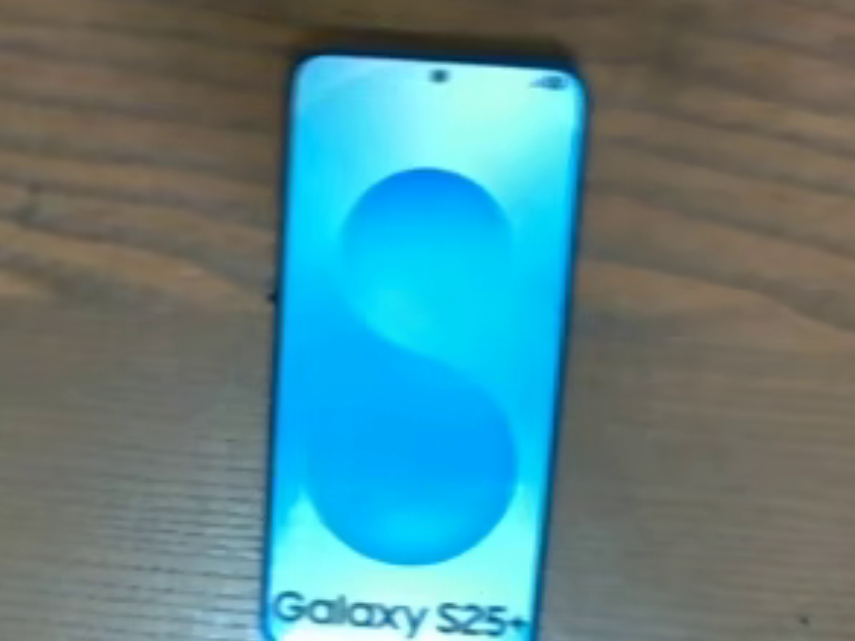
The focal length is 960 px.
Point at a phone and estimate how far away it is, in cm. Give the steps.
Position in the image: (434, 139)
Edge pixels: (276, 350), (560, 367)
Size in the image = √((560 - 276)² + (367 - 350)²) = 285 px
Actual size ≈ 7.3 cm
Depth = focal length × actual size / size in the image = 960 × 7.3 / 285 = 24.6 cm
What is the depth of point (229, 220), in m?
0.25
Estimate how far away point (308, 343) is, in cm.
24.5
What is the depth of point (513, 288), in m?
0.24
